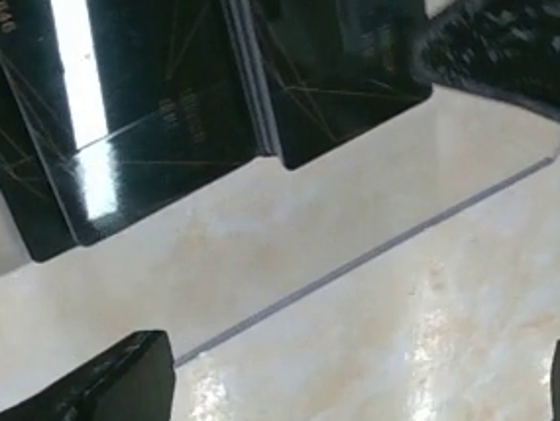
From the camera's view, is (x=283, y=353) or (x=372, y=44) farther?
(x=283, y=353)

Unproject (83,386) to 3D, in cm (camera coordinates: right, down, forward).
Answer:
(-2.6, 2.4, 11.7)

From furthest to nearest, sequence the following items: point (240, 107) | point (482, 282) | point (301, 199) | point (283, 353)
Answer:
point (482, 282) → point (283, 353) → point (301, 199) → point (240, 107)

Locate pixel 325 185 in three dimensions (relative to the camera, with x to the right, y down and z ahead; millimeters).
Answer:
(14, -7, 262)

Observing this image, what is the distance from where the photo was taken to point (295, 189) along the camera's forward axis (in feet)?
0.839

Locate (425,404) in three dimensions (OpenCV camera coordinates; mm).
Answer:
(58, 77, 332)

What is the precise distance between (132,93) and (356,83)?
6.9cm

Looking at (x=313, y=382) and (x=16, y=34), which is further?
(x=313, y=382)

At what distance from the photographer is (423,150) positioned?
278 mm

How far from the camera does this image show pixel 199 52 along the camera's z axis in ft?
0.706

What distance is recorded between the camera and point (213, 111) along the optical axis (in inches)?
8.85

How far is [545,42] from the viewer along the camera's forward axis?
0.171 metres

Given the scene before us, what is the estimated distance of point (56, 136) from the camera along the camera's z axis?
20.5 centimetres

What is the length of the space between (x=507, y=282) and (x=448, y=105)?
9.1 cm

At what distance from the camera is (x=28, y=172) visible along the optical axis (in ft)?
0.676

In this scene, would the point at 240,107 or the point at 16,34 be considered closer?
the point at 16,34

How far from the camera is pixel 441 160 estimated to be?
0.930ft

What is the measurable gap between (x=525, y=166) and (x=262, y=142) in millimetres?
119

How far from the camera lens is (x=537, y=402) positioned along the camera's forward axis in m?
0.379

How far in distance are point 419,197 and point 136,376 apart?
6.84 inches

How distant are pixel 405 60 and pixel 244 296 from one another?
8.6 centimetres

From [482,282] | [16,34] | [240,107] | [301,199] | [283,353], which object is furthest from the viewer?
[482,282]
